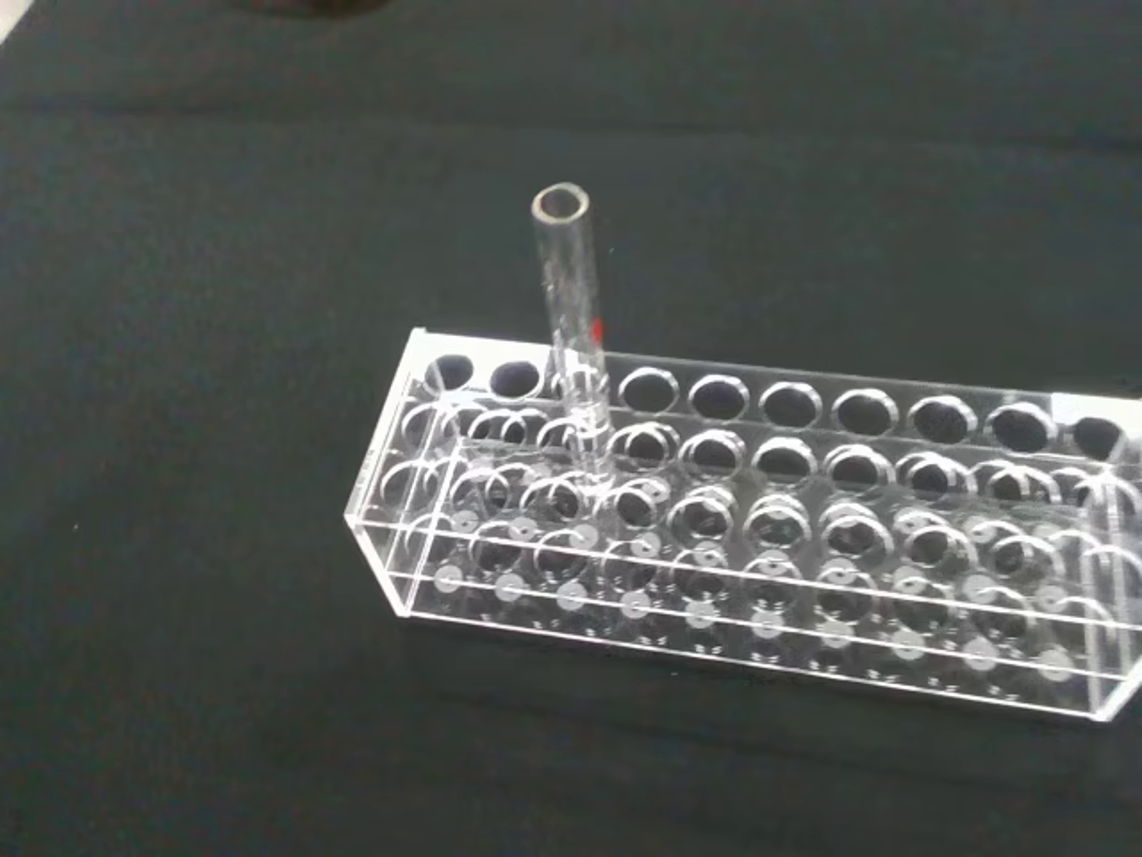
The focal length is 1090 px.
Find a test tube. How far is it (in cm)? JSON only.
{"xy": [561, 209], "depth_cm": 32.1}
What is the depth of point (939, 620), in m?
0.378
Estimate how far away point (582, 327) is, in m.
0.347
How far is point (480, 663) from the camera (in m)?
0.397
